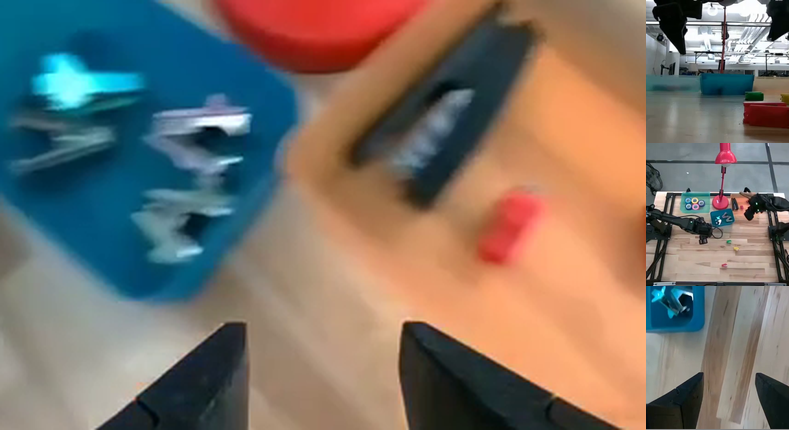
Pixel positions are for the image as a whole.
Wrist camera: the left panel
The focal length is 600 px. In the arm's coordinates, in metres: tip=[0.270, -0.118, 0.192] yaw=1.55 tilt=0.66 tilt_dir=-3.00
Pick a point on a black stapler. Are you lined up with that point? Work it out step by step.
Black stapler: at (441, 103)
Spot straight below the gripper: (345, 393)
Offset right in the picture ≈ 0.053 m
Offset up in the picture ≈ 0.144 m
Picture right, in the arm's axes = (cos(yaw), sin(yaw)) = (cos(1.55), sin(1.55)) = (0.021, 1.000)
Picture up, in the arm's axes = (-sin(yaw), cos(yaw)) = (-1.000, 0.021)
Move = offset right × picture right + offset up × picture up = 0.053 × (0.021, 1.000) + 0.144 × (-1.000, 0.021) = (-0.143, 0.056) m
Goal = tip + move = (0.270, -0.118) + (-0.143, 0.056) = (0.127, -0.062) m
Length of the move = √((-0.143)² + 0.056²) = 0.154 m
Lined up (within 0.02 m)? 0.154 ≥ 0.02, so no
